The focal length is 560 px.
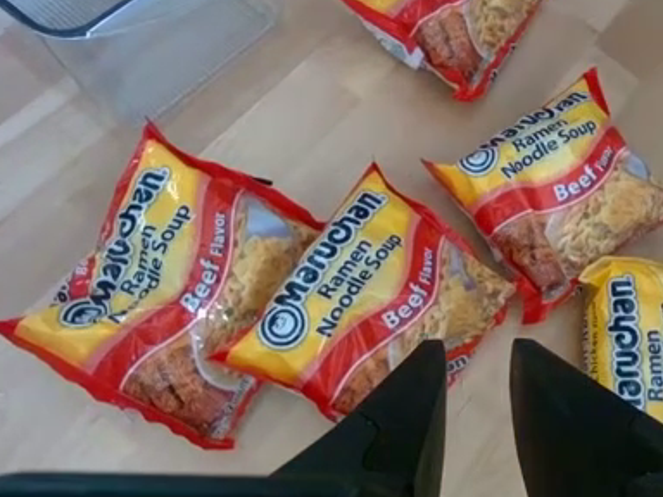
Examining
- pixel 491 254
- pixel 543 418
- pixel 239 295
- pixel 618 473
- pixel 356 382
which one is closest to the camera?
pixel 618 473

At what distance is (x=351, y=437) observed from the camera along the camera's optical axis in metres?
0.07

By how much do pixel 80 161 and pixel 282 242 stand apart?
0.449 ft

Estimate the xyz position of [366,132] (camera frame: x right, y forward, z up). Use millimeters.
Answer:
(24, 364, 75)

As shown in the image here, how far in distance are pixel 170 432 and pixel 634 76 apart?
387mm

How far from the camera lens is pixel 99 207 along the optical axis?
0.34 meters

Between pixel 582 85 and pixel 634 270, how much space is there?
4.91 inches

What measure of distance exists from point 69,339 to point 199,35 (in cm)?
18.1

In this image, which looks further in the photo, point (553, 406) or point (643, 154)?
point (643, 154)

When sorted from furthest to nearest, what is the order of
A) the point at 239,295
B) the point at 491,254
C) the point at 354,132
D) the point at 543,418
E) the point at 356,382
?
the point at 354,132, the point at 491,254, the point at 239,295, the point at 356,382, the point at 543,418

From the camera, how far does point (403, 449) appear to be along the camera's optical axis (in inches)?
2.47

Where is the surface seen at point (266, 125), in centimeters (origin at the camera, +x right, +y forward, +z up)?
(-3.9, 36.4, 7.7)

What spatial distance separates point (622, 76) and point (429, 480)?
15.95 inches

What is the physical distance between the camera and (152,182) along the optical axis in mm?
305

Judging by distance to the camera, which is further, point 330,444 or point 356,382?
point 356,382

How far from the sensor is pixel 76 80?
309mm

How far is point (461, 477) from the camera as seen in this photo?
291mm

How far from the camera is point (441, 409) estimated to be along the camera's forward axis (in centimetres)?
8.2

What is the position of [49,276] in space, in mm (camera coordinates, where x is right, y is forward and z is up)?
(-149, 328, -16)

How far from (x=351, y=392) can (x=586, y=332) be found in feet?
0.47

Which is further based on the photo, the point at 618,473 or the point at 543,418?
the point at 543,418

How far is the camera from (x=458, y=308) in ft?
0.91

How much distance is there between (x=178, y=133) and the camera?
360mm
